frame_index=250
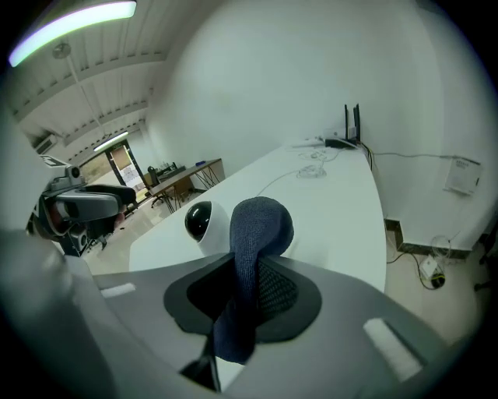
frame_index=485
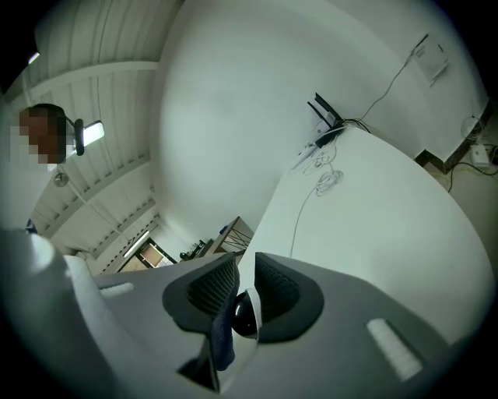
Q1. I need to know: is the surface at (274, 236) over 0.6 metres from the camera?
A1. No.

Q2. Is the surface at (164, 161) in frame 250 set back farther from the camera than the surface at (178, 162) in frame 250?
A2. Yes.

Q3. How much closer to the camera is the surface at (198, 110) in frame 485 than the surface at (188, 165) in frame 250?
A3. 1.21 metres.

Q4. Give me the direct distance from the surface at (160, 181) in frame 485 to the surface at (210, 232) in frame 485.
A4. 1.41 metres.

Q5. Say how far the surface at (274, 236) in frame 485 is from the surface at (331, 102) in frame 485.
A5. 0.83 metres.

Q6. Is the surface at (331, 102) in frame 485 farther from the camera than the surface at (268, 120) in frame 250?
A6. No.

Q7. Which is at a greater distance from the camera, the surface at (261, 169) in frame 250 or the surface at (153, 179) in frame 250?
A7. The surface at (153, 179) in frame 250.

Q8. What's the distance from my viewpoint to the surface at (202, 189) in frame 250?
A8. 2.35 metres.

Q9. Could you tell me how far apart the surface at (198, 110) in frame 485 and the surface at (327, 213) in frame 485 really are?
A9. 1.22 metres.

